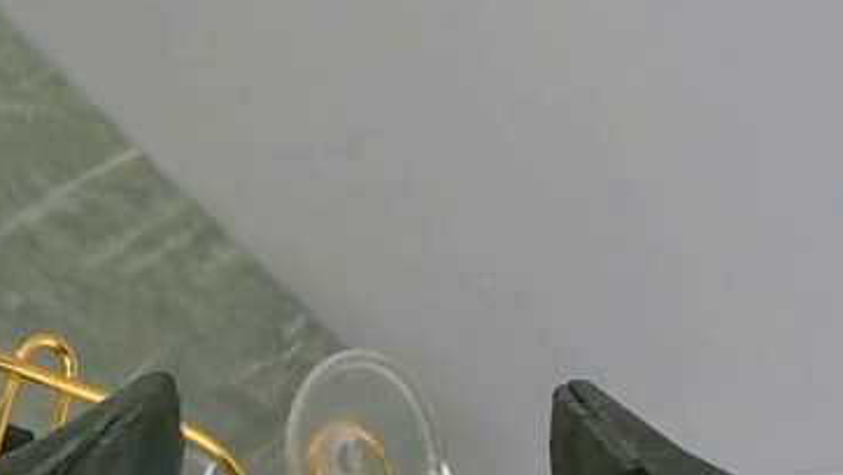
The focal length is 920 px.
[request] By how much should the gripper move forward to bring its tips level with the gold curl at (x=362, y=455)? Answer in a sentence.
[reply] The approach depth from the fingertips to the gold curl at (x=362, y=455) is about 0.067 metres.
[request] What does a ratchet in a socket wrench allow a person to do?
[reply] It lets them keep turning a fastener in one direction without lifting the wrench off after each swing.
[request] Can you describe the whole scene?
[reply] A plain grey surface fills most of the view, meeting a green surface with pale streaks along a diagonal edge on the left. Two dark gripper fingers reach in from the bottom. Near them are a curved gold wire item and a clear, rounded object.
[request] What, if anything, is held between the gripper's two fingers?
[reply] Nothing clearly held
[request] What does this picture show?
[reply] It shows two dark gripper fingers above a plain grey surface and a green marbled one, with gold wire and a clear rounded object near the bottom.
